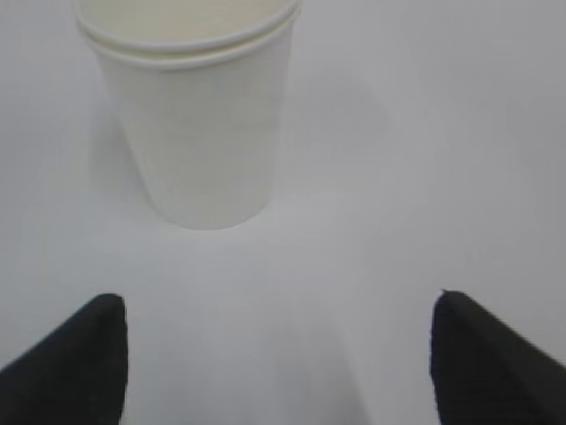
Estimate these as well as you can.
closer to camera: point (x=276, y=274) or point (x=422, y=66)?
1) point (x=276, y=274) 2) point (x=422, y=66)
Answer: 1)
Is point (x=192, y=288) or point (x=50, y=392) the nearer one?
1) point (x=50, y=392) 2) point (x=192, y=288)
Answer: 1)
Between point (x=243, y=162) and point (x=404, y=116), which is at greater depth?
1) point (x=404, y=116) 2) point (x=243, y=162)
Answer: 1)
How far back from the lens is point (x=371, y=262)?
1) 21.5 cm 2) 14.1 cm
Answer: 1)
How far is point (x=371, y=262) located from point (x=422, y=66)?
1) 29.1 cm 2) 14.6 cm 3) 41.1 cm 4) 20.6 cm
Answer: 2)
